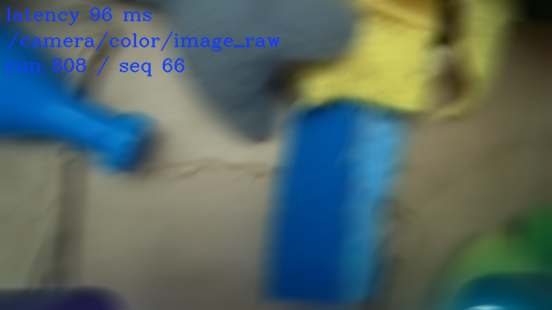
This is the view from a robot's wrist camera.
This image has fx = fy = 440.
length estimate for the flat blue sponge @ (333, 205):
5.6cm
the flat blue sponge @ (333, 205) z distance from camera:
12.0cm
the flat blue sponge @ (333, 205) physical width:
3.0cm
